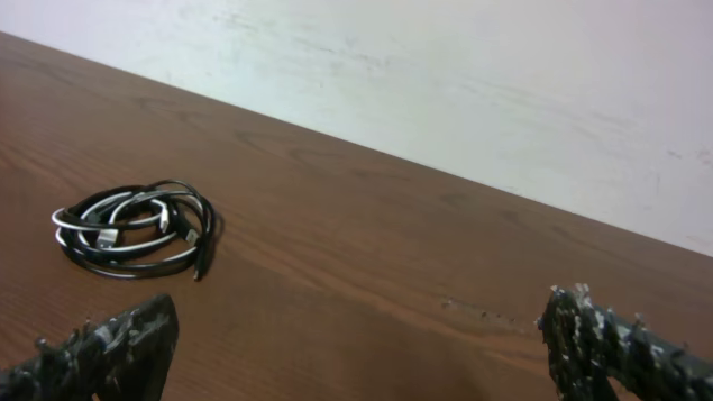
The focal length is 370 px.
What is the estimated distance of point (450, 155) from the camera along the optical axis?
23.35 inches

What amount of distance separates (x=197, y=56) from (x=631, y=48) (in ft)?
2.172

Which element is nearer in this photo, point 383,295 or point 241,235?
point 383,295

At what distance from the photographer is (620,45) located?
0.468 metres

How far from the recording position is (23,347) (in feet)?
0.773

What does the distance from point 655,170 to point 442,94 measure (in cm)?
32.2

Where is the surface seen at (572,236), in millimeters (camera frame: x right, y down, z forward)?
(303, 50, 513)

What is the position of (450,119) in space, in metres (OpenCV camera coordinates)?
(0.146, -0.126, 0.566)

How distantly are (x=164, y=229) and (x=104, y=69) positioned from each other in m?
0.537

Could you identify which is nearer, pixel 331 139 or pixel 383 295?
pixel 383 295

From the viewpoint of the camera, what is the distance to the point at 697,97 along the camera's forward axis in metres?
0.472

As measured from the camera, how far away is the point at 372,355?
287 mm

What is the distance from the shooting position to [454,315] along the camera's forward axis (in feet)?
1.118

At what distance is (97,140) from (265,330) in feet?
1.212

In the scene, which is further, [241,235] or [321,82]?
[321,82]

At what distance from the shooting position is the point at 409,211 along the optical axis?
478 mm

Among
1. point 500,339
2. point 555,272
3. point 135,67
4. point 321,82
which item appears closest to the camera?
point 500,339

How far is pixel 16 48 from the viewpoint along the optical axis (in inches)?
26.78

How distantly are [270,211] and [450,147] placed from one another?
0.319 metres

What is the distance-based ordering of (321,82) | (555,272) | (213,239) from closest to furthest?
(213,239), (555,272), (321,82)

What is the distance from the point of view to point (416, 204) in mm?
495

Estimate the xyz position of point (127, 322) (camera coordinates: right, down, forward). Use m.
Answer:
(-0.052, 0.028, 0.082)

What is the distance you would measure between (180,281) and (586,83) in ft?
1.807
